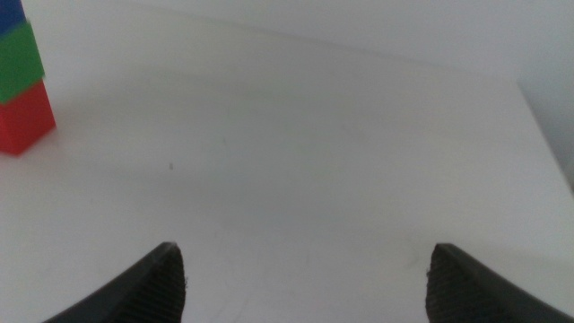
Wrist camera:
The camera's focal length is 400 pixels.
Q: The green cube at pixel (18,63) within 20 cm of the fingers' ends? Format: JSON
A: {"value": false}
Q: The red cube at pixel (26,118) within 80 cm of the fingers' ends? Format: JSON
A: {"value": true}
